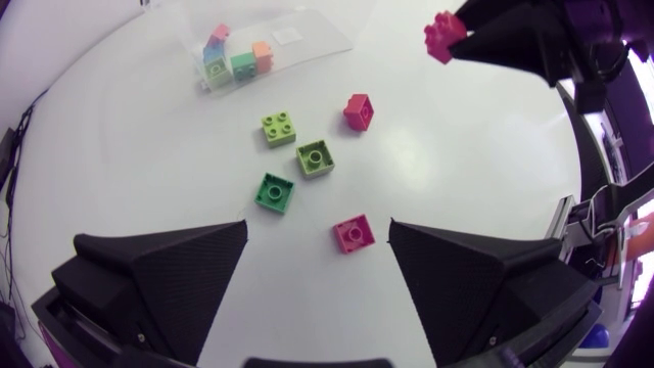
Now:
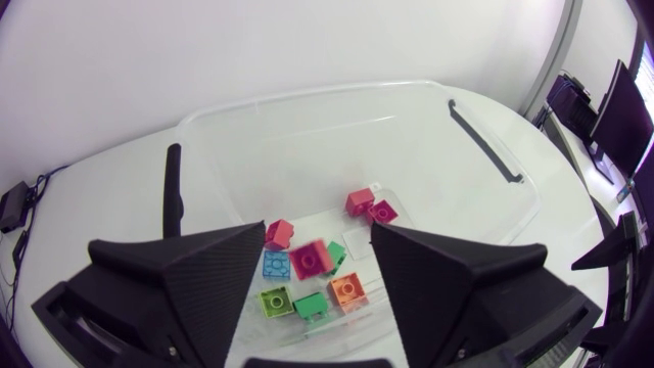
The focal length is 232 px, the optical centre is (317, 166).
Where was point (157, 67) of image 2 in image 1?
out of view
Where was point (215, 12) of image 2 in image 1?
out of view
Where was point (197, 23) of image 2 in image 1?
out of view
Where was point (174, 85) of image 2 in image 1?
out of view
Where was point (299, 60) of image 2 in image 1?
out of view
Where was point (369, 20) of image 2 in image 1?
out of view
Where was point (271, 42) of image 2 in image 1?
out of view
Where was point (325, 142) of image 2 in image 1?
out of view
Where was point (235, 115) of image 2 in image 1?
out of view
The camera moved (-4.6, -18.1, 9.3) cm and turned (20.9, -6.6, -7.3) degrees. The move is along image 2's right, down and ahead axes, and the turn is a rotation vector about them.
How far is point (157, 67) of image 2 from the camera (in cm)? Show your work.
Same point in image 1: out of view, so can't triangulate
Depth by eye: about 32.7 cm
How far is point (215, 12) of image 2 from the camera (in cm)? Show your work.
Same point in image 1: out of view, so can't triangulate
Depth by eye: about 30.3 cm
